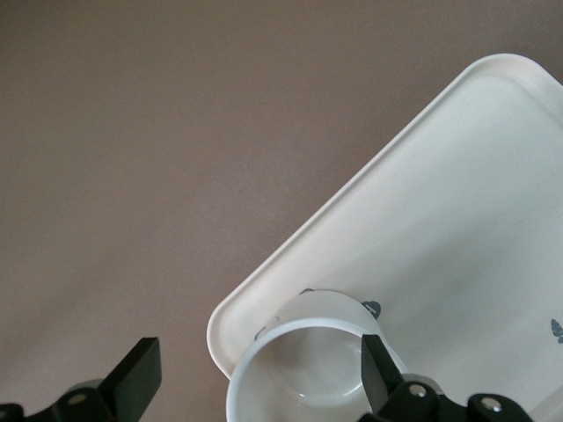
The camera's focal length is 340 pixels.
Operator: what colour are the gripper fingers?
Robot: Black
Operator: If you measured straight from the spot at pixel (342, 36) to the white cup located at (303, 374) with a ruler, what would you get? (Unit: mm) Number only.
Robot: 252
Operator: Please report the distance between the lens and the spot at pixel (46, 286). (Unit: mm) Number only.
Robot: 281
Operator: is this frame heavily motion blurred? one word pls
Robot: No
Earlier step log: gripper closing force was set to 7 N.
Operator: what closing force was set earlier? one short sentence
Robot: The closing force was set to 7 N.
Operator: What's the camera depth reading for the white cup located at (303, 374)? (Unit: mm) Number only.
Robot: 248
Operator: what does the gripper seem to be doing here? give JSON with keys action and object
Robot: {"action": "grasping or releasing", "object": "cup"}
